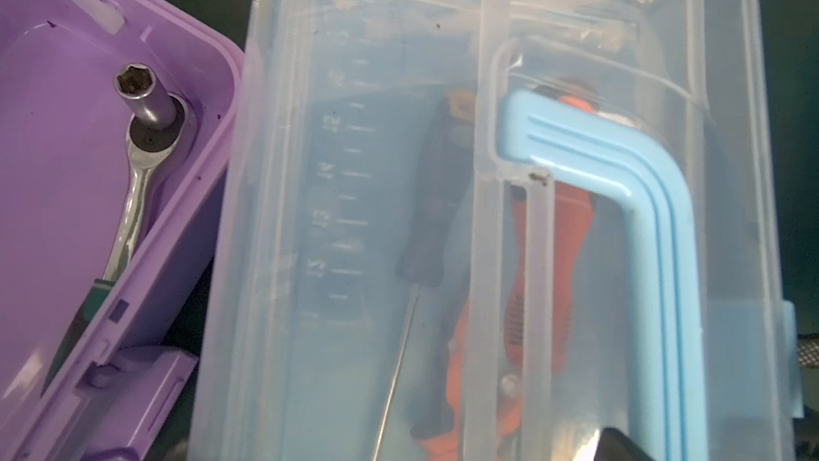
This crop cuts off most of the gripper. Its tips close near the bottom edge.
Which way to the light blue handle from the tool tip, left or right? right
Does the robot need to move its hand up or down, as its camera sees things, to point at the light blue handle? up
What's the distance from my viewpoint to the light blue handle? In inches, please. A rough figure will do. 4 in
